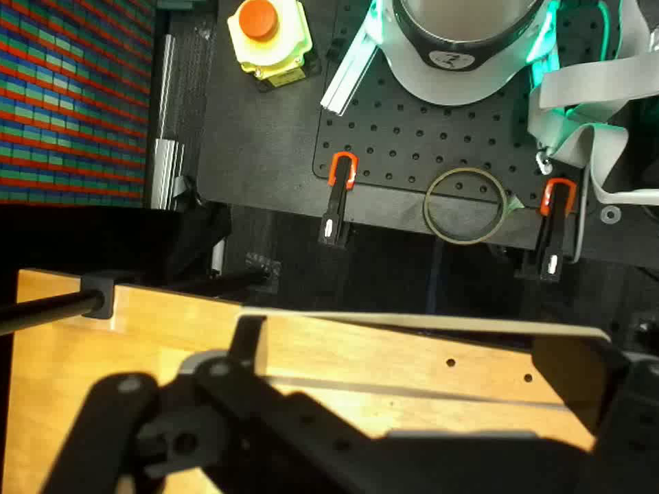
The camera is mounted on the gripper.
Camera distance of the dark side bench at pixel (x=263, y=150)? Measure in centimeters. 60.7 centimeters
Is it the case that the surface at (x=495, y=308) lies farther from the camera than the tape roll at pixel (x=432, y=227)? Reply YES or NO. YES
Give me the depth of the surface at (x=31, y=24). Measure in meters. 0.982 meters
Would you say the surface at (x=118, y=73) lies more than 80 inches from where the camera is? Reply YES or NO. NO
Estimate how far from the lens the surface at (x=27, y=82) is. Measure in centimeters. 99.4 centimeters
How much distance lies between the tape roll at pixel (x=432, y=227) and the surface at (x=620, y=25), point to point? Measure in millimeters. 258 millimeters
